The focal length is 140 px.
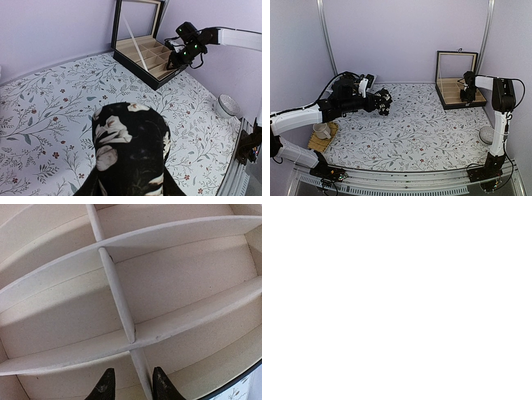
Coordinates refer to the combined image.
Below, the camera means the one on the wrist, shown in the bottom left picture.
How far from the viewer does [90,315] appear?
4.79 inches

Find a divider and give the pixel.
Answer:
[117, 306]

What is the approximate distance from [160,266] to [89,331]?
87mm

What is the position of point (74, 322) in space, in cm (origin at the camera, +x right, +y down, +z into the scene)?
(-5.3, 2.0, 12.2)

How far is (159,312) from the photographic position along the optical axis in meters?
0.122

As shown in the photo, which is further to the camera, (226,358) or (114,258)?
(226,358)

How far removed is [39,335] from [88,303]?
6.7cm

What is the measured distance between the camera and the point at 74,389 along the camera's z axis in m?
0.124

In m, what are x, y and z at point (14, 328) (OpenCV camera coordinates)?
(-0.137, 0.032, 0.121)

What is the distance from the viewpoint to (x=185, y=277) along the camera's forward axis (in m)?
0.122

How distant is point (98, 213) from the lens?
11.8 centimetres

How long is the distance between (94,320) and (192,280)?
97 millimetres

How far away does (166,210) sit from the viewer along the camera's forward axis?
4.69 inches

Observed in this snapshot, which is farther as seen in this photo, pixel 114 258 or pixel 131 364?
pixel 131 364

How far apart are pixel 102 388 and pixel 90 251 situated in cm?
7.8

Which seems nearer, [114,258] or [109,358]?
[114,258]

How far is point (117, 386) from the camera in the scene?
0.123m

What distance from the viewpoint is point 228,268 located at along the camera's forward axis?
0.122m
